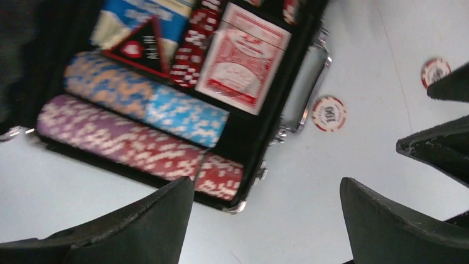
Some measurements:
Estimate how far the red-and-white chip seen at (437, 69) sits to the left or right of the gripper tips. 0.212 meters to the right
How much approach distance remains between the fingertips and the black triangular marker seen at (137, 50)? 0.142 meters
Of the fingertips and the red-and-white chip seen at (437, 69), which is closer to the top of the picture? the red-and-white chip seen at (437, 69)
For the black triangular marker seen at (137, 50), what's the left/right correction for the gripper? 0.114 meters to the left
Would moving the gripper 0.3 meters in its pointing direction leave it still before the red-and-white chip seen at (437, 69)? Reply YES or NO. NO
